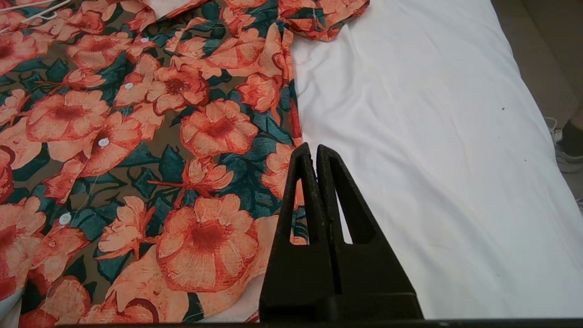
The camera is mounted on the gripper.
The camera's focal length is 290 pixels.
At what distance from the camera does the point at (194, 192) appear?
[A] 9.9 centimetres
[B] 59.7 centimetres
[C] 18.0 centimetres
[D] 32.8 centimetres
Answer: [D] 32.8 centimetres
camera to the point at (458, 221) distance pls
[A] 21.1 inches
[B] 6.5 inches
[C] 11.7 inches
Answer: [C] 11.7 inches
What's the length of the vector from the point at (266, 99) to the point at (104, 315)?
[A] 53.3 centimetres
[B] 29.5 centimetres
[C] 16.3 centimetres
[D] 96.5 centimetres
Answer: [B] 29.5 centimetres
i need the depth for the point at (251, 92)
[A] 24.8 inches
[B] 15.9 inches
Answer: [B] 15.9 inches
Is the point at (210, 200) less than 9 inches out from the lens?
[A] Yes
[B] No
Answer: [B] No
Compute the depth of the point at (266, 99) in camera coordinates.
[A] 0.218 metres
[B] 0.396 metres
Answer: [B] 0.396 metres
